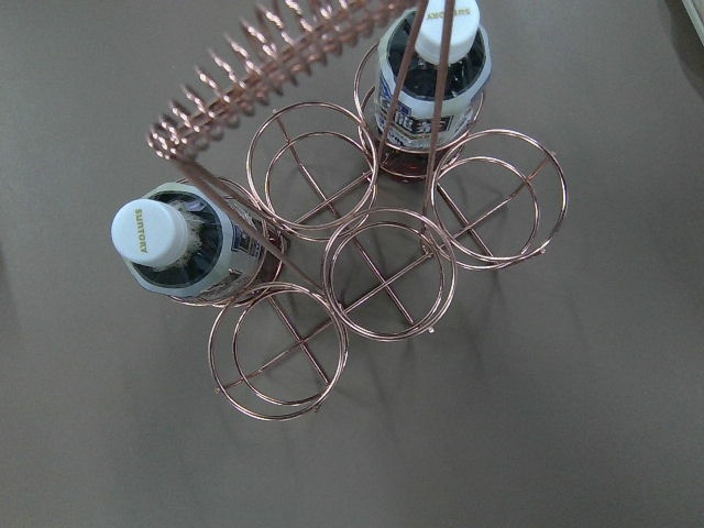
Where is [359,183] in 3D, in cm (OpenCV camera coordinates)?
(0.6, -7.4, 45.4)

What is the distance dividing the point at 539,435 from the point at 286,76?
0.389m

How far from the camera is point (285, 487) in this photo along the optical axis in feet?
1.401

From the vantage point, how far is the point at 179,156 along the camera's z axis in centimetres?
13.1

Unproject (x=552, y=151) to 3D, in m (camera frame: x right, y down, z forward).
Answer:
(0.175, -0.102, 0.449)

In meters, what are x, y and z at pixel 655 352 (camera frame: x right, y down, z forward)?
(0.252, 0.071, 0.426)

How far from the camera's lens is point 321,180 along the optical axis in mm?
456

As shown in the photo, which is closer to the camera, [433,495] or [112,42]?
[433,495]

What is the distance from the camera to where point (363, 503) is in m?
0.423

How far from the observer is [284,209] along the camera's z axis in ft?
1.491

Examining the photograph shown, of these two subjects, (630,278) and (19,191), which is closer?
(630,278)

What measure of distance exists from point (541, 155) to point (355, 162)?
163 millimetres

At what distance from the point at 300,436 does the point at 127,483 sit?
0.502 ft

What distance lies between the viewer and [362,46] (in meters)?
0.466

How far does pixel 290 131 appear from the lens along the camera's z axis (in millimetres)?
461

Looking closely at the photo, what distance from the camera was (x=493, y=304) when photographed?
1.432 ft

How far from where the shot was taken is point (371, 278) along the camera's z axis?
17.47 inches

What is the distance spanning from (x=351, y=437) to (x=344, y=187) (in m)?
0.214

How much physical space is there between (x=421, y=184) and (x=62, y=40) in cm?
36.4

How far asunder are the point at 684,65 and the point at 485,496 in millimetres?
413
